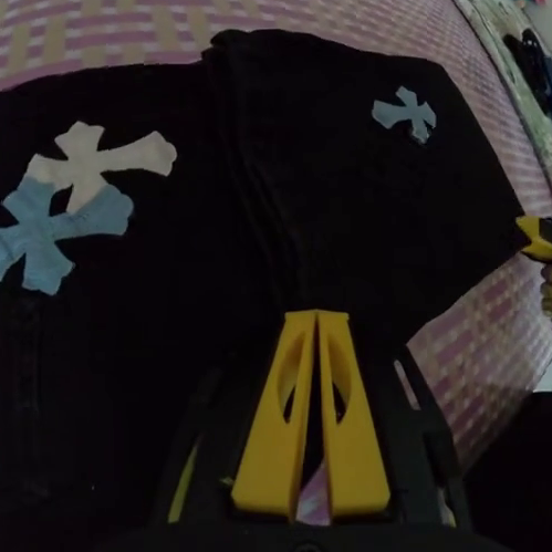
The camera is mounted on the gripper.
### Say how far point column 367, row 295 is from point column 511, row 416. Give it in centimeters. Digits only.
29.0

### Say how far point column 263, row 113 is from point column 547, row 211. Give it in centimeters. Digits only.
60.3

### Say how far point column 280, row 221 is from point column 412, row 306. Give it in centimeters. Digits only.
12.5

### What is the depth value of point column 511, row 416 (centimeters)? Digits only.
28.9

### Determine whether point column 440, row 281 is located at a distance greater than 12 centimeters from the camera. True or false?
True.

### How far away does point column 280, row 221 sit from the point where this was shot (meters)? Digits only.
0.184

